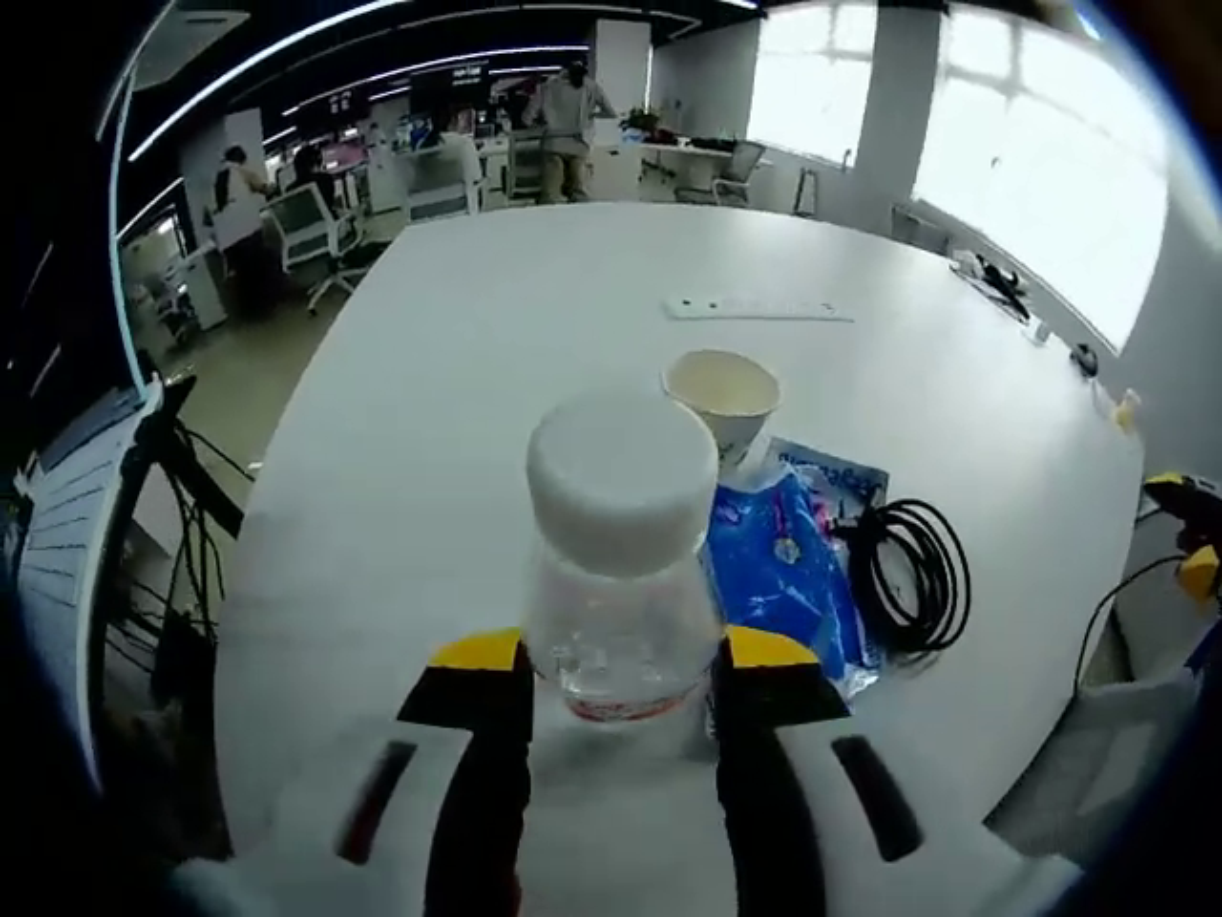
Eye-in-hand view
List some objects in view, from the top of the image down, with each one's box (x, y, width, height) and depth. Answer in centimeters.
1. office chair: [504, 128, 40, 75]; 229.4 cm
2. office chair: [397, 136, 86, 88]; 180.7 cm
3. office chair: [674, 141, 92, 67]; 254.0 cm
4. office chair: [892, 204, 59, 52]; 153.6 cm
5. white power strip: [663, 294, 190, 29]; 47.6 cm
6. paper cup: [663, 350, 118, 120]; 24.1 cm
7. blue plastic packet: [708, 439, 178, 260]; 21.1 cm
8. coiled black cable: [834, 499, 138, 158]; 20.0 cm

